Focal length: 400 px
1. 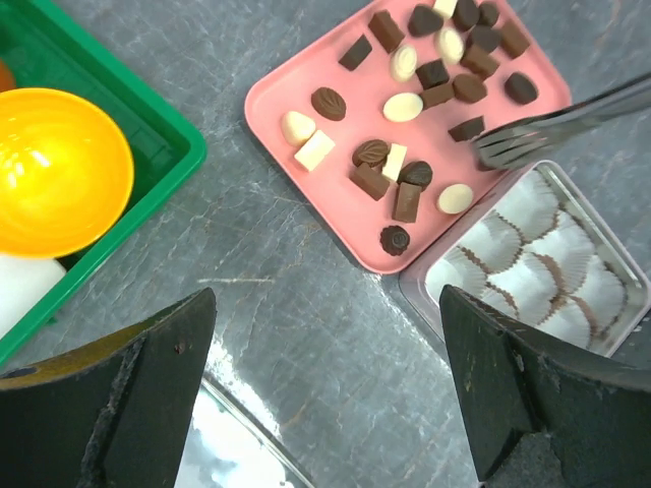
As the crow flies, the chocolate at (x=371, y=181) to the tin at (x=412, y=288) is 0.105 m.
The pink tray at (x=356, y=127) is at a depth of 0.392 m.
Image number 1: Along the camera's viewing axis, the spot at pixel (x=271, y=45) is 0.383 m out.
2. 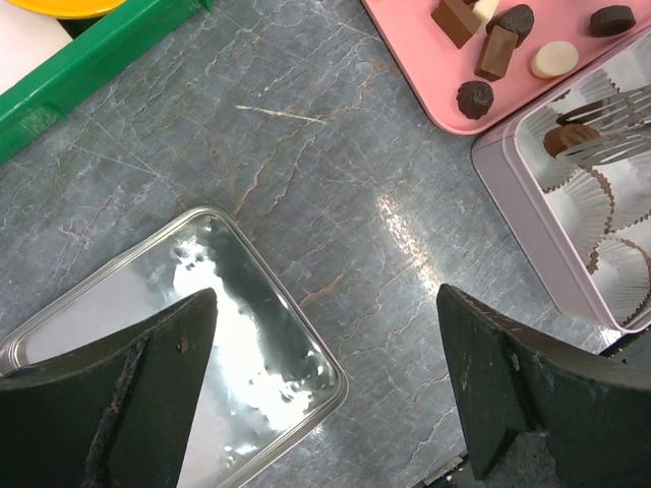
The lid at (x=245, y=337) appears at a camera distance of 0.299 m.
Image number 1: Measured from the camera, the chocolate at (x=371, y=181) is 0.370 m away.
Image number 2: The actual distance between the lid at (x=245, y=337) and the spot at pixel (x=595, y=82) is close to 0.333 m.
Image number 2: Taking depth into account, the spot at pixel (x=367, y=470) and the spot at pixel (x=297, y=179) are 0.238 m apart.
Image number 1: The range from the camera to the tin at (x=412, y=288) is 0.362 m.
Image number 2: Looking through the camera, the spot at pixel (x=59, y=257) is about 0.279 m away.
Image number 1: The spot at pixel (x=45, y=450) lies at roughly 0.063 m from the camera.
